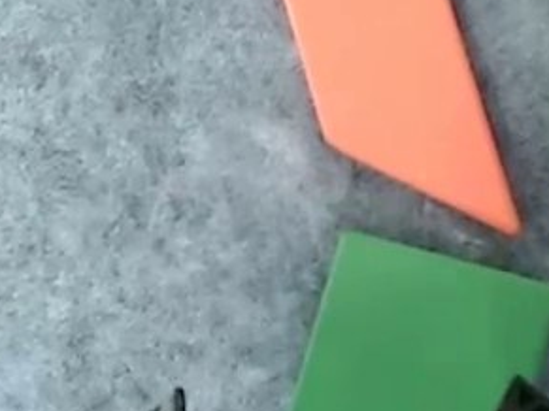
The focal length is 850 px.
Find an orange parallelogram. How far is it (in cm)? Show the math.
Position in the image: (391, 76)
Endpoints: (308, 80), (459, 32)
Size in pixels = sqrt((459 - 308)^2 + (80 - 32)^2) = 158 px
Real size ≈ 2.5 cm
Depth = focal length * real size / size in pixels = 850 * 2.5 / 158 = 13.4 cm
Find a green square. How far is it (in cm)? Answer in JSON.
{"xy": [423, 334], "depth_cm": 13.4}
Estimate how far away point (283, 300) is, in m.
0.150
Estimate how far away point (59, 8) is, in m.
0.163
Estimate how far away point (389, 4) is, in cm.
13.7
